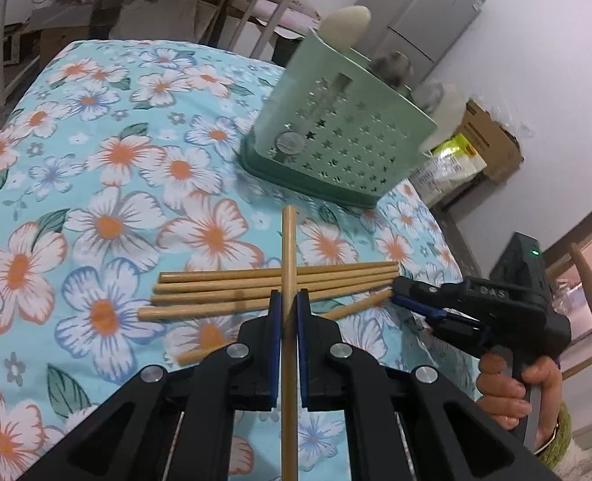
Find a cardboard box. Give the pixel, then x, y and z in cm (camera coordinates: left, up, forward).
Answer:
[489,143], at (-120.0, 58.7, 131.4)

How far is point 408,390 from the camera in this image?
69 millimetres

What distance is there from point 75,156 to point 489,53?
2.509 metres

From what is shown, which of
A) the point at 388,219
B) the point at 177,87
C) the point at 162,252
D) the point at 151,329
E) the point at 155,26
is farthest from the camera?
the point at 155,26

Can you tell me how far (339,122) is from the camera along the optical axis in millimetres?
218

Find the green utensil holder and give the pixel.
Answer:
(333,143)

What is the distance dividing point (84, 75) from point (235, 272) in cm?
30.8

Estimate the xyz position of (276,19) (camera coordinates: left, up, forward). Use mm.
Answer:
(64, 790, 749)

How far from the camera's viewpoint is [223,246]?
0.641 feet

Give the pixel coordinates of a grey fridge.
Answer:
(436, 4)

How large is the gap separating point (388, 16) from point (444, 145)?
1054mm

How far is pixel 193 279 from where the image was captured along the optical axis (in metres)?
0.168

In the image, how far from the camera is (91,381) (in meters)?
0.103

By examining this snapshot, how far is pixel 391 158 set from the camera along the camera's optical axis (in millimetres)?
264

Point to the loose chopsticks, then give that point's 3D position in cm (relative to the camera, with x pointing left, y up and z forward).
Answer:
(241,292), at (3.6, -3.5, 18.1)

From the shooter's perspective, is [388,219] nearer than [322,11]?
Yes

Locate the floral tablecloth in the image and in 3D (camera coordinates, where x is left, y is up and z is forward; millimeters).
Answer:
(86, 169), at (161, 53, 162)

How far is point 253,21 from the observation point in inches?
53.04

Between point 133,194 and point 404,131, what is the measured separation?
0.770ft

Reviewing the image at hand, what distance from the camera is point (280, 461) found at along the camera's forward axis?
130mm

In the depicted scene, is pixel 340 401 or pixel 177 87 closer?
pixel 340 401

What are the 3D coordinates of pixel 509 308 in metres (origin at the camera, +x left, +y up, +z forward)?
(-0.172, -0.056, 0.168)
